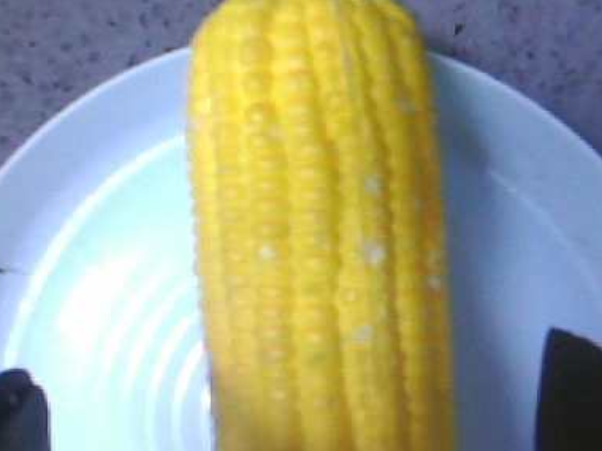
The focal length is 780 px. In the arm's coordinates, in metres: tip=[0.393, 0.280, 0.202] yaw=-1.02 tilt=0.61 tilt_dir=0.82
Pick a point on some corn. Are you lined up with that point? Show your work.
Corn: pixel (320, 290)
Spot straight below the gripper: (328, 414)
Gap right in the picture ≈ -0.001 m
Gap up in the picture ≈ 0.022 m
Picture right, in the arm's axes = (cos(yaw), sin(yaw)) = (cos(-1.02), sin(-1.02)) = (0.523, -0.852)
Picture up, in the arm's axes = (-sin(yaw), cos(yaw)) = (0.852, 0.523)
Move = gap right * picture right + gap up * picture up = -0.001 * (0.523, -0.852) + 0.022 * (0.852, 0.523) = (0.018, 0.012) m
New position = tip + move = (0.393, 0.280) + (0.018, 0.012) = (0.411, 0.292) m
Distance to move = sqrt(0.018^2 + 0.012^2) = 0.022 m
Lined up (within 0.02 m)? 0.022 >= 0.02, so no
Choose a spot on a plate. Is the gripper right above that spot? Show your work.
Plate: pixel (67, 290)
Spot straight below the gripper: (328, 414)
Gap right in the picture ≈ -0.075 m
Gap up in the picture ≈ 0.031 m
Picture right, in the arm's axes = (cos(yaw), sin(yaw)) = (cos(-1.02), sin(-1.02)) = (0.523, -0.852)
Picture up, in the arm's axes = (-sin(yaw), cos(yaw)) = (0.852, 0.523)
Move = gap right * picture right + gap up * picture up = -0.075 * (0.523, -0.852) + 0.031 * (0.852, 0.523) = (-0.013, 0.080) m
New position = tip + move = (0.393, 0.280) + (-0.013, 0.080) = (0.380, 0.360) m
Distance to move = sqrt((-0.013)^2 + 0.080^2) = 0.081 m
Lined up (within 0.02 m)? 0.081 >= 0.02, so no
